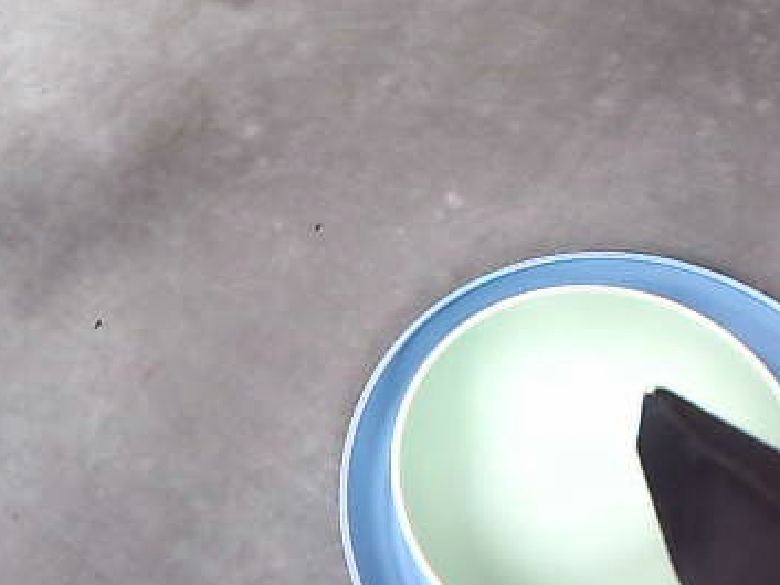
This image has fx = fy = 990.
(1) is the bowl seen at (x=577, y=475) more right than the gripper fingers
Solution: yes
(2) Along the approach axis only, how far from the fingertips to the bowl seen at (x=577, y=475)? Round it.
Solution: 22 cm
